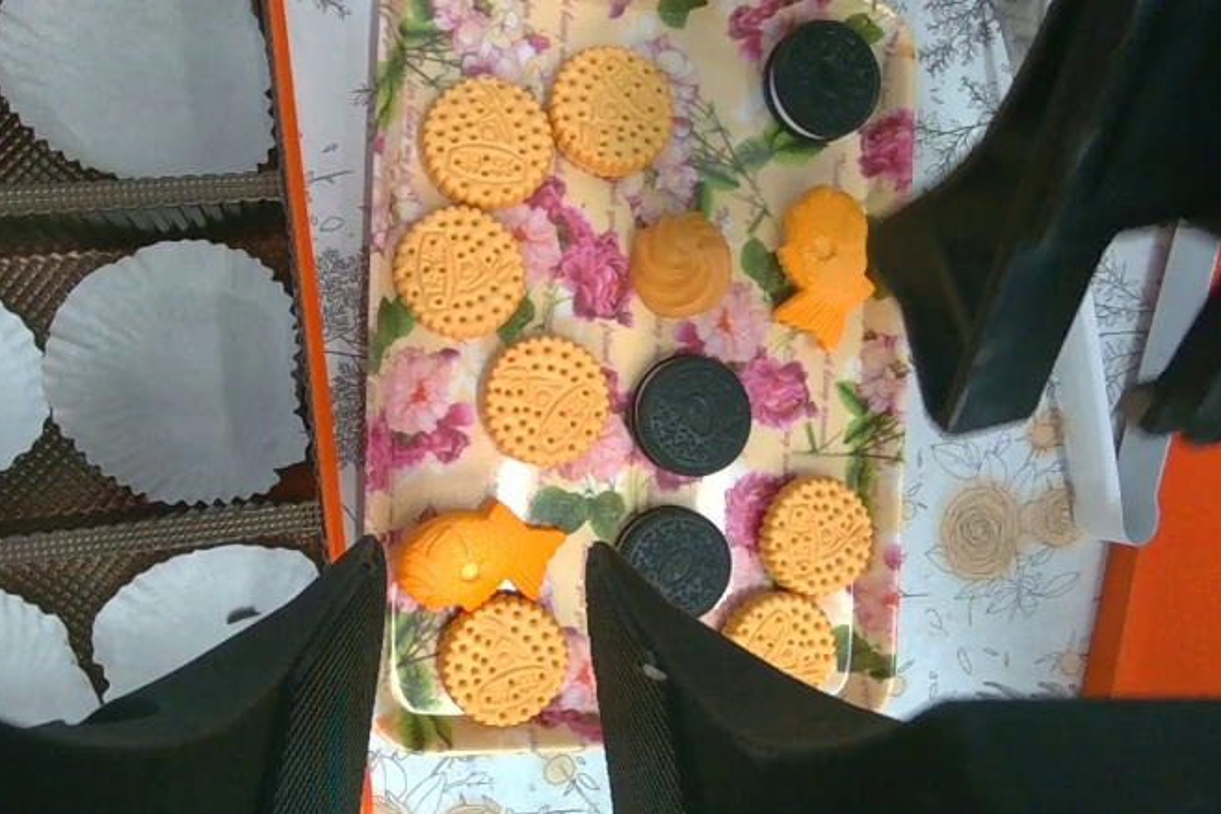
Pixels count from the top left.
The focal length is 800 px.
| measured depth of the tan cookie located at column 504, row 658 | 29.6 cm |
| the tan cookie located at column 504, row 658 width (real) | 4.7 cm |
